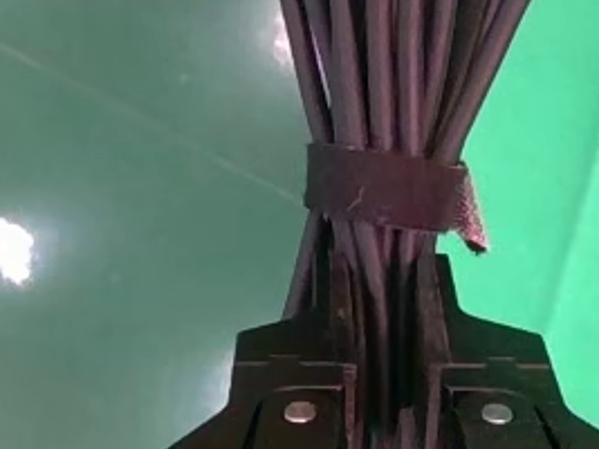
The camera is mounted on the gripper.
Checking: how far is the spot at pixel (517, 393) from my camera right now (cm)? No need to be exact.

Approximately 13 centimeters.

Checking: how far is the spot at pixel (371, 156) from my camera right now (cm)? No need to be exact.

Approximately 14 centimeters.

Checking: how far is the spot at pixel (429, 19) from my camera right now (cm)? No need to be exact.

Approximately 14 centimeters.

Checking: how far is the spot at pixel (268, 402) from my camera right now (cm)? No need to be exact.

Approximately 13 centimeters.

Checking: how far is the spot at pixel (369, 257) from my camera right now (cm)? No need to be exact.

Approximately 15 centimeters.

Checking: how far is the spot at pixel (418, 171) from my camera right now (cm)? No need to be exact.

Approximately 14 centimeters.

